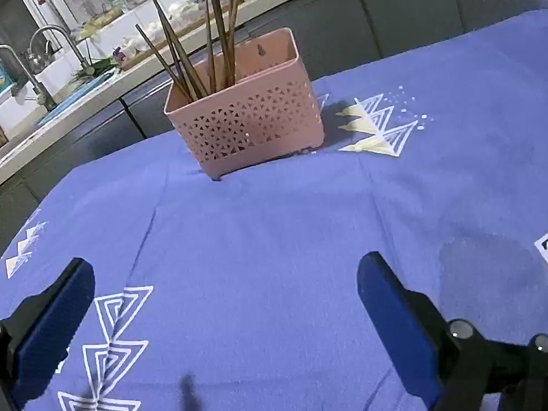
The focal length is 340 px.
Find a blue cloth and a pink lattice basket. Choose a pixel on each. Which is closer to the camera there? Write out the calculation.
Blue cloth: at (245, 383), depth: about 21.3 cm
Pink lattice basket: at (267, 116), depth: about 37.6 cm
Compare the depths: 21.3 < 37.6
Closer: blue cloth
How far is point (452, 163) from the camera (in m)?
0.27
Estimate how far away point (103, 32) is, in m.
1.25
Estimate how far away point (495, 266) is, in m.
0.18
